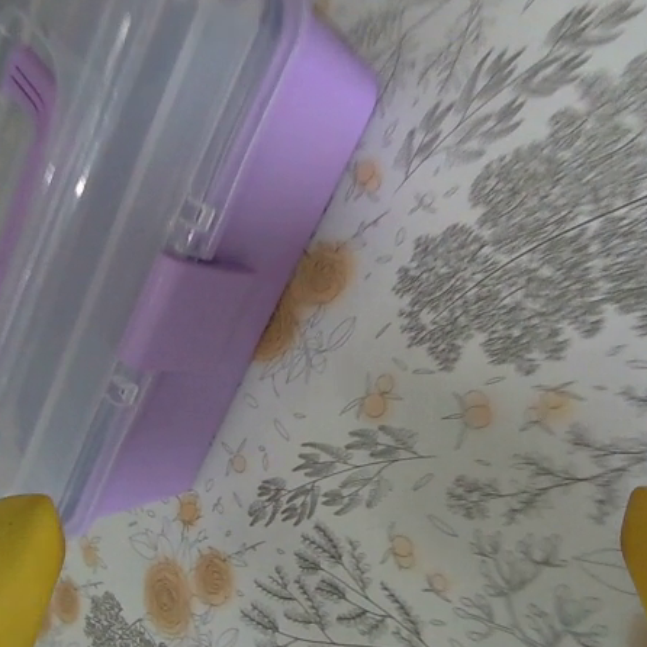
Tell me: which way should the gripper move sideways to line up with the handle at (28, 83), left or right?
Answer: left
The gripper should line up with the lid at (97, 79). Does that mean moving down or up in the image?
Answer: up
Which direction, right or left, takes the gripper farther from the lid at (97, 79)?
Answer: right
